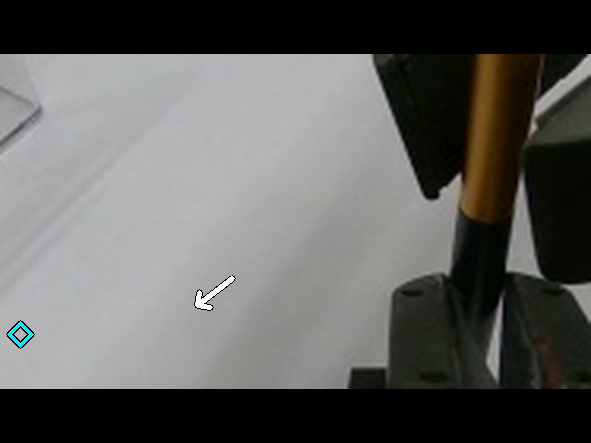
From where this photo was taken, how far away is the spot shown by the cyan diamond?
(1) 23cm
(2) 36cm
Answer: 1
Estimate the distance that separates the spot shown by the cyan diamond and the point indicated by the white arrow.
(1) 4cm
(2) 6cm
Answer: 2
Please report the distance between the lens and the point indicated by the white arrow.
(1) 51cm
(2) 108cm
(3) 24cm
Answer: 3
